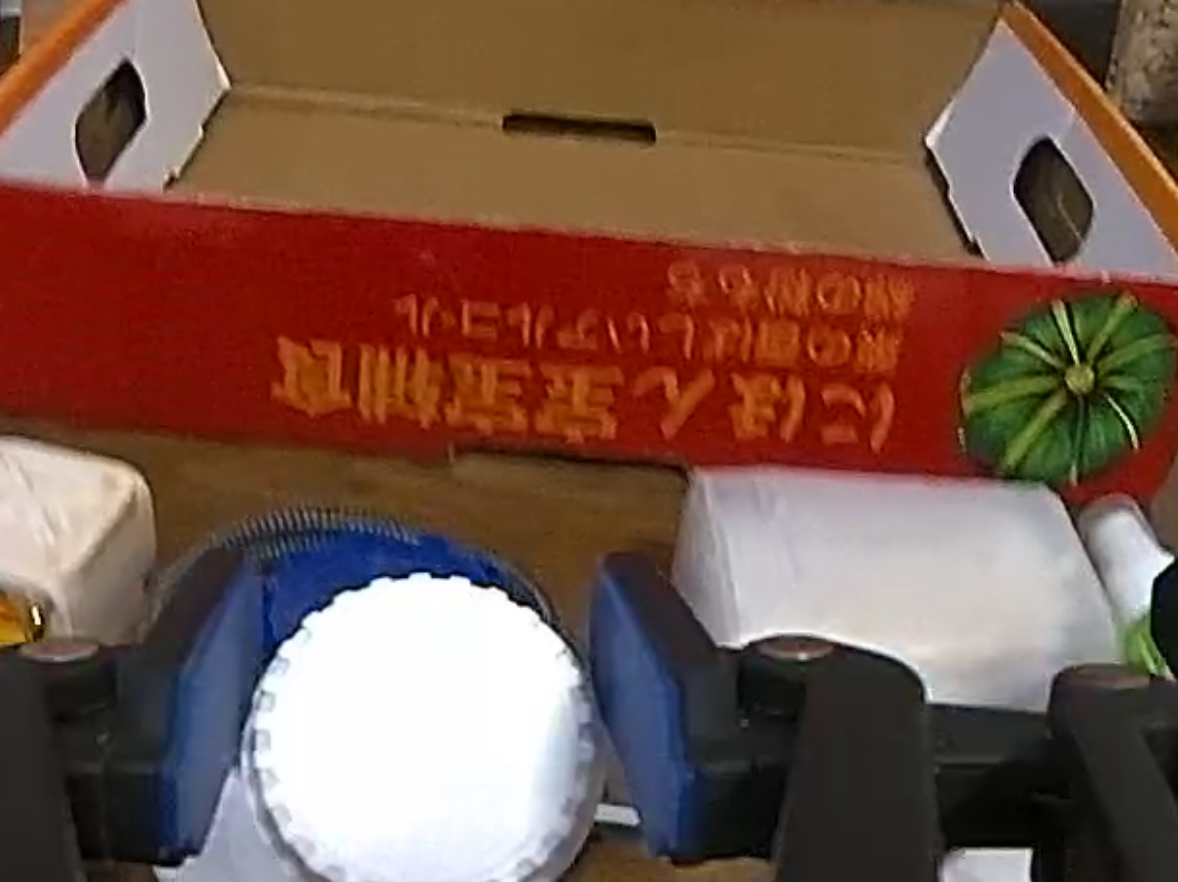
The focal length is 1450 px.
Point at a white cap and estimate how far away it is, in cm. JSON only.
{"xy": [422, 743], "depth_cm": 12.8}
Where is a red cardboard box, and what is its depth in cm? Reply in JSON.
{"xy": [412, 167], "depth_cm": 52.6}
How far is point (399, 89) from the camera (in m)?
0.564
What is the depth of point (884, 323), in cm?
33.3
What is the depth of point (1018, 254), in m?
0.452
